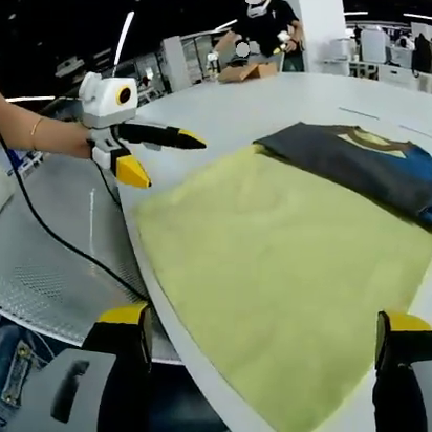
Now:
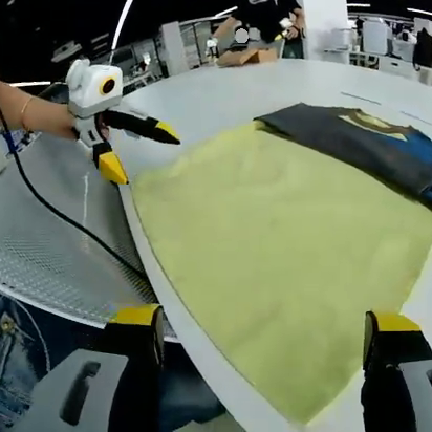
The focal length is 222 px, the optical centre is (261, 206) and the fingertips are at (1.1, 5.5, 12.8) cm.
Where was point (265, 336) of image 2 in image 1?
[263, 359]
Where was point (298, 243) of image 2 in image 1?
[295, 270]
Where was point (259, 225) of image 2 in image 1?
[257, 252]
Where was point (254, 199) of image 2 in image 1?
[253, 226]
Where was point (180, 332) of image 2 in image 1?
[184, 355]
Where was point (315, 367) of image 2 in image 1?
[310, 390]
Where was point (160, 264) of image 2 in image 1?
[164, 291]
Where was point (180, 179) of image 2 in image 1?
[182, 206]
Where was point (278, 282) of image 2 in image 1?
[275, 308]
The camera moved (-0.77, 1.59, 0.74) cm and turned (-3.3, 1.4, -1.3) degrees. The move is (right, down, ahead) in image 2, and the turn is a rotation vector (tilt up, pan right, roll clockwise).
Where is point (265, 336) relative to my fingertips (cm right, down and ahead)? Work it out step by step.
Match in image 1: (263, 359)
Lens distortion: too large to triangulate
Estimated depth ≈ 13.5 cm
Right of the camera ≈ 0.3 cm
Down from the camera ≈ 8.9 cm
Offset = (right, down, depth) − fingertips = (0.3, 8.9, 13.5) − (1.1, 5.5, 12.8) = (-0.8, 3.4, 0.7) cm
Between the fingers? no
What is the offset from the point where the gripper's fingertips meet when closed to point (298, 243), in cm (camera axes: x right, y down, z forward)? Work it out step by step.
Match in image 1: (295, 270)
Lens distortion: too large to triangulate
Estimated depth ≈ 19.1 cm
Right of the camera = (x − centre x) × depth ÷ focal length = (298 − 261) × 19.1 ÷ 222 = 3.2 cm
Down from the camera = (y − centre y) × depth ÷ focal length = (243 − 206) × 19.1 ÷ 222 = 3.2 cm
Offset = (right, down, depth) − fingertips = (3.2, 3.2, 19.1) − (1.1, 5.5, 12.8) = (2.1, -2.3, 6.3) cm
Between the fingers? no
